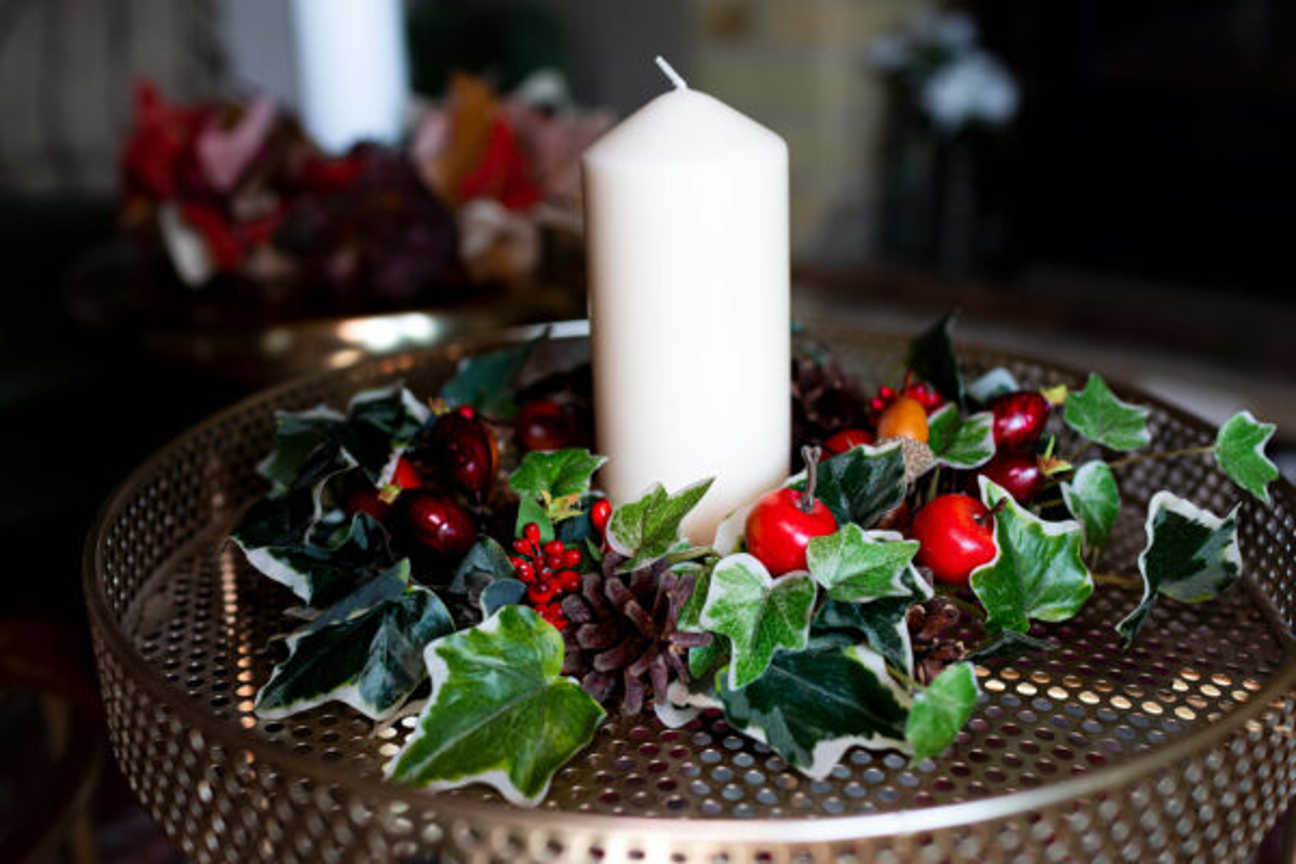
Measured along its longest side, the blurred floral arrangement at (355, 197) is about 25.5 cm.
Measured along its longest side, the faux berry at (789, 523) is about 3.8 cm.
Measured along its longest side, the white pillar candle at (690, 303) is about 15.1 cm.
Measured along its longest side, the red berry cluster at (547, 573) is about 3.3 cm.
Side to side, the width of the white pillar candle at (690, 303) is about 6.2 cm.
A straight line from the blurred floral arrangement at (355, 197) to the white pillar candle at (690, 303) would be 54.5 cm long.
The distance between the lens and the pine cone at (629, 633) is 64.0 cm.
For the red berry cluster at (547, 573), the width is 2.0 cm.
